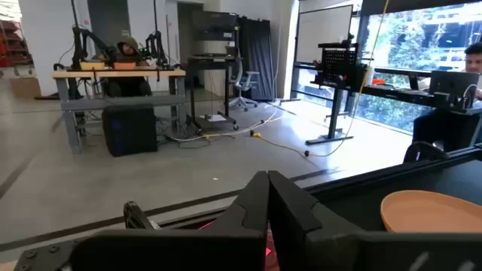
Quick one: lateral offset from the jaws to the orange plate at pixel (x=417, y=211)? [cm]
My estimate is 27 cm right.
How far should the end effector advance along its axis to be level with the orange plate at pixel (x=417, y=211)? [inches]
9 in from the fingertips.
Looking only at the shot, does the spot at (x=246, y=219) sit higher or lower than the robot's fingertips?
The spot at (x=246, y=219) is lower in the shot.
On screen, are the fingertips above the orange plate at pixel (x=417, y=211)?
Yes.
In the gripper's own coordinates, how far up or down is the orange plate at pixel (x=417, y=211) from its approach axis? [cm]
The gripper should go 18 cm down.
